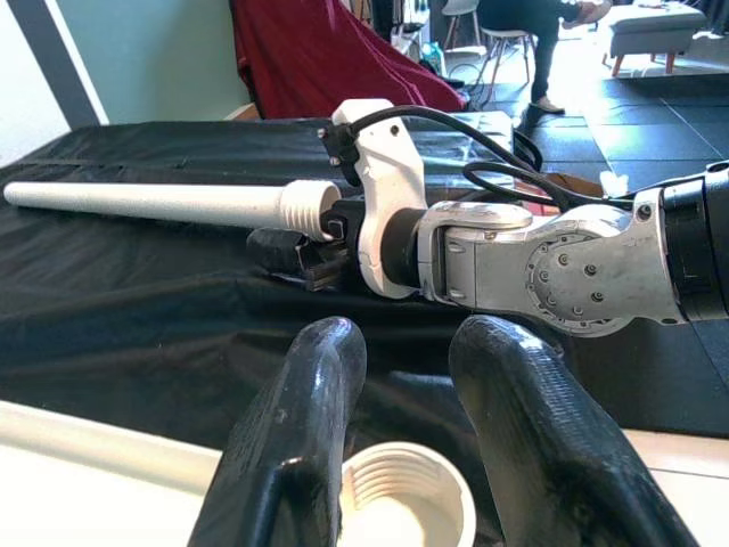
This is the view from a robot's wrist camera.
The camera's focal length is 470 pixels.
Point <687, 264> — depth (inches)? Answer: That's 7 in.
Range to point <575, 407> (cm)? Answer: Around 6 cm.
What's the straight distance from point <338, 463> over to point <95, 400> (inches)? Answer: Around 10 in.
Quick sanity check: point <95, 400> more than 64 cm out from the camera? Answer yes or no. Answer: no
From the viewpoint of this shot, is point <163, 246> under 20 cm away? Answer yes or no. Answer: no
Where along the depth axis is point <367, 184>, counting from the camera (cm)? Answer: Estimated at 25 cm.
